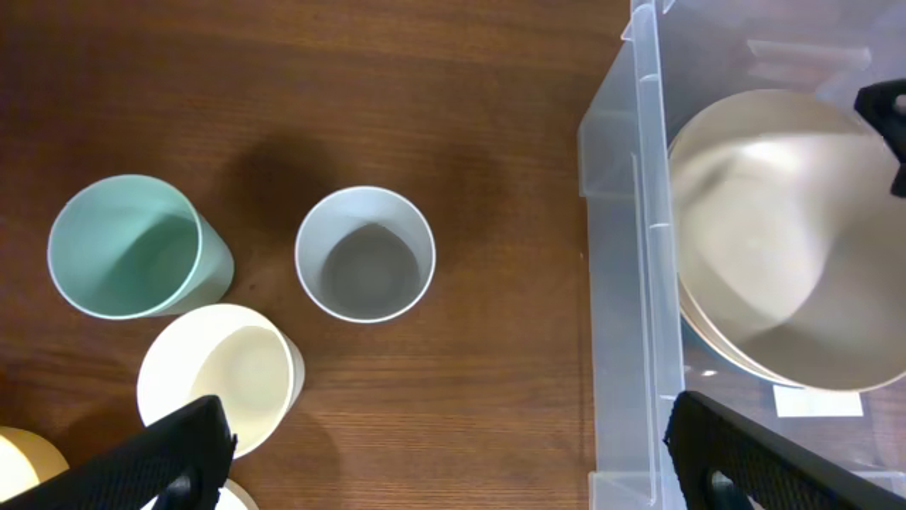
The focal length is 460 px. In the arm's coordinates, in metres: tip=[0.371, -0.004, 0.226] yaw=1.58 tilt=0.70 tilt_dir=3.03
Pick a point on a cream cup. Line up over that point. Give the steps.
Cream cup: pixel (220, 371)
Spot straight below the gripper: (416, 383)
Error right in the image ≈ -0.128 m
Error up in the image ≈ 0.006 m
Image right, in the arm's axes = (cos(yaw), sin(yaw)) = (cos(1.58), sin(1.58)) = (-0.009, 1.000)
Image up, in the arm's axes = (-sin(yaw), cos(yaw)) = (-1.000, -0.009)
Move = error right × image right + error up × image up = -0.128 × (-0.009, 1.000) + 0.006 × (-1.000, -0.009) = (-0.005, -0.128) m
Goal = tip + move = (0.371, -0.004) + (-0.005, -0.128) = (0.366, -0.132) m
Length of the move = √((-0.005)² + (-0.128)²) = 0.128 m
Lined up already (within 0.02 m)? 0.128 ≥ 0.02, so no
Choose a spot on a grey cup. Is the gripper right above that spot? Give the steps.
Grey cup: pixel (365, 255)
Spot straight below the gripper: (416, 383)
Error right in the image ≈ -0.039 m
Error up in the image ≈ 0.089 m
Image right, in the arm's axes = (cos(yaw), sin(yaw)) = (cos(1.58), sin(1.58)) = (-0.009, 1.000)
Image up, in the arm's axes = (-sin(yaw), cos(yaw)) = (-1.000, -0.009)
Move = error right × image right + error up × image up = -0.039 × (-0.009, 1.000) + 0.089 × (-1.000, -0.009) = (-0.089, -0.040) m
Goal = tip + move = (0.371, -0.004) + (-0.089, -0.040) = (0.282, -0.044) m
Length of the move = √((-0.089)² + (-0.040)²) = 0.098 m
Lined up (within 0.02 m)? 0.098 ≥ 0.02, so no
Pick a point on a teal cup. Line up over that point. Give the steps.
Teal cup: pixel (125, 248)
Spot straight below the gripper: (416, 383)
Error right in the image ≈ -0.189 m
Error up in the image ≈ 0.082 m
Image right, in the arm's axes = (cos(yaw), sin(yaw)) = (cos(1.58), sin(1.58)) = (-0.009, 1.000)
Image up, in the arm's axes = (-sin(yaw), cos(yaw)) = (-1.000, -0.009)
Move = error right × image right + error up × image up = -0.189 × (-0.009, 1.000) + 0.082 × (-1.000, -0.009) = (-0.080, -0.190) m
Goal = tip + move = (0.371, -0.004) + (-0.080, -0.190) = (0.291, -0.194) m
Length of the move = √((-0.080)² + (-0.190)²) = 0.206 m
Lined up already (within 0.02 m)? 0.206 ≥ 0.02, so no
